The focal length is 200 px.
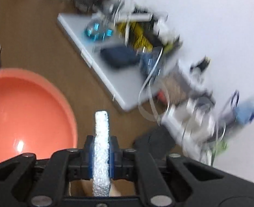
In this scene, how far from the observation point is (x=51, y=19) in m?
0.468

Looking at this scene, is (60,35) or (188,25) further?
(188,25)

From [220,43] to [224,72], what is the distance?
0.098 m

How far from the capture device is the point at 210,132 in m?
0.527

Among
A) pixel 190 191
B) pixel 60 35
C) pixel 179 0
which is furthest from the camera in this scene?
pixel 179 0

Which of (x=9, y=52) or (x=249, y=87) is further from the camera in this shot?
(x=249, y=87)

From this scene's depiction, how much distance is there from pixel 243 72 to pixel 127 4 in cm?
49.5

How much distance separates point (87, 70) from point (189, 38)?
404mm

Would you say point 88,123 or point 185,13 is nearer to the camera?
point 88,123

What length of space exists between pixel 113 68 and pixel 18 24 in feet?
0.831

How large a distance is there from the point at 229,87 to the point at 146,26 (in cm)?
34.5

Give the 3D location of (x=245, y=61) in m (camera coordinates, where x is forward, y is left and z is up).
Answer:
(0.577, -0.396, 0.134)

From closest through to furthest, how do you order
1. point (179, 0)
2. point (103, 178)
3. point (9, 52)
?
point (103, 178) → point (9, 52) → point (179, 0)

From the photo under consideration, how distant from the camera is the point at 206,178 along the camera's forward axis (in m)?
0.077

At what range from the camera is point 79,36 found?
0.482 meters

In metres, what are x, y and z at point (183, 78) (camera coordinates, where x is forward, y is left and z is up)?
(0.568, -0.165, 0.071)

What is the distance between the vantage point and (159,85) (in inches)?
23.72

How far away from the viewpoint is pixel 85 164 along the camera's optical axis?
94mm

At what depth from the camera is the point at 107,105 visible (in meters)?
0.425

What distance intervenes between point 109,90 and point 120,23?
1.001ft

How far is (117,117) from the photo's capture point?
0.423 meters

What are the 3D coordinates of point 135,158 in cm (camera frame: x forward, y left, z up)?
(9.4, -0.4, -2.6)

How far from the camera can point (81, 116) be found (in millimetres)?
360
